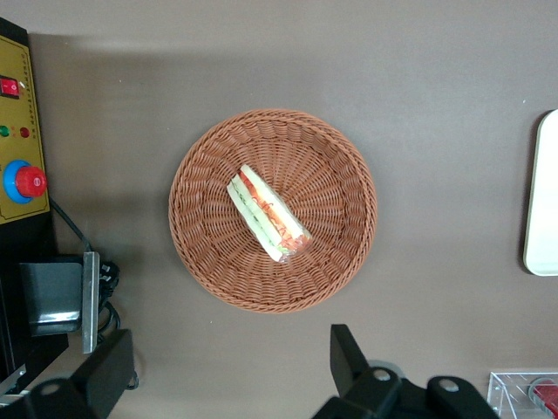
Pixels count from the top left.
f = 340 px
[INFO] the point at (502,355) depth value (mm): 584
[INFO] the point at (85,130) → the point at (502,355) length (mm): 778
[INFO] camera range to the point at (366,236) (mm): 484
